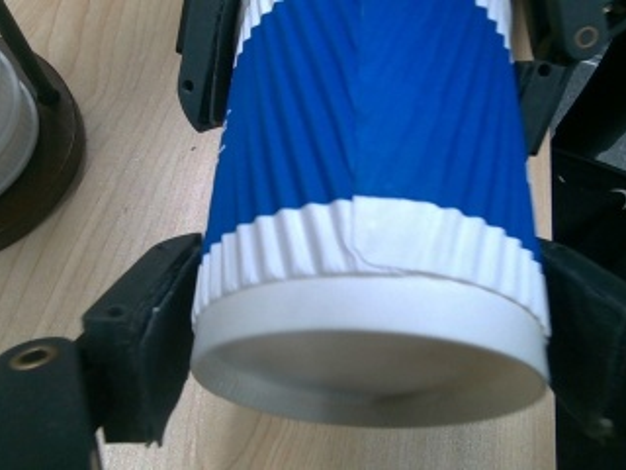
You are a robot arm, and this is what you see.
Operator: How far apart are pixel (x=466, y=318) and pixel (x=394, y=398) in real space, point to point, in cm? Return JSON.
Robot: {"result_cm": 3.5}
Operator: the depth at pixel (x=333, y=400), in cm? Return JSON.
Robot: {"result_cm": 8.1}
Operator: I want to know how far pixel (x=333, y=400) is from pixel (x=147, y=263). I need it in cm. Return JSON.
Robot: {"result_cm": 4.5}
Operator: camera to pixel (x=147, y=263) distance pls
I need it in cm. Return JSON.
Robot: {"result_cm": 8.2}
